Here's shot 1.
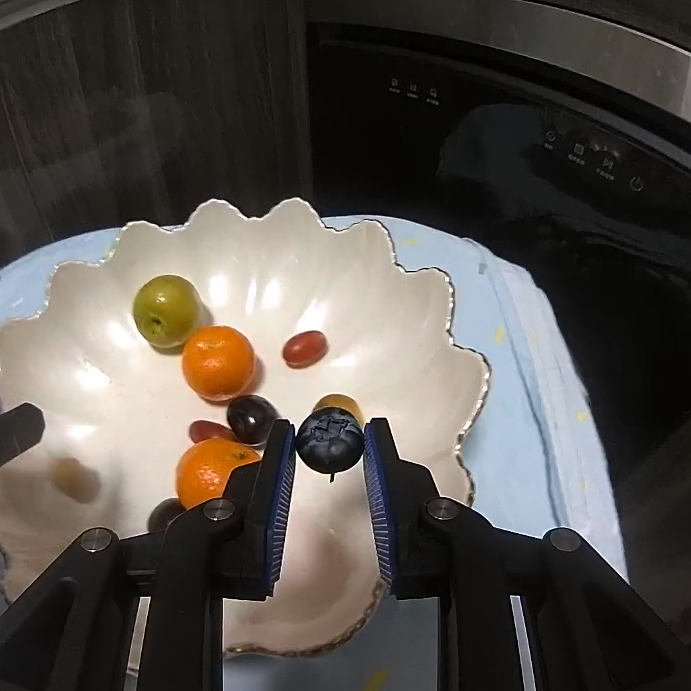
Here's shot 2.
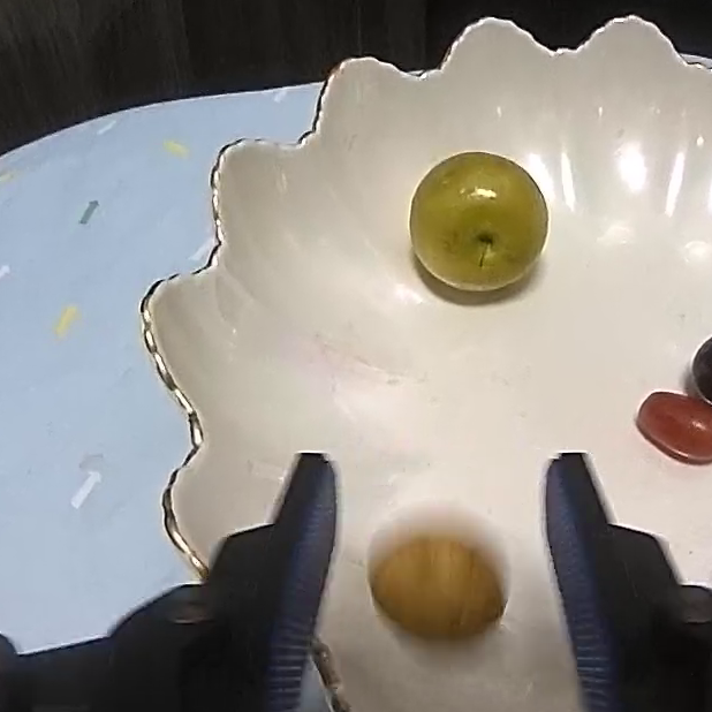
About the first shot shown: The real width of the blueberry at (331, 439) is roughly 19 millimeters.
